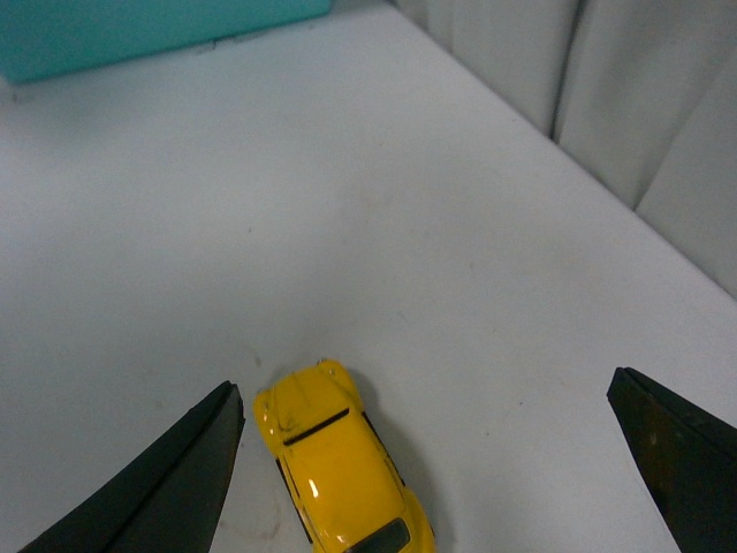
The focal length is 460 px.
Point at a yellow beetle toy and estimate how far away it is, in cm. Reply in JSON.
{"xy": [337, 463], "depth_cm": 17.5}
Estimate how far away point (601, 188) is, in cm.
31.7
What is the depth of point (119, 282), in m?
0.278
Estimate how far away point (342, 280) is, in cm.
27.5
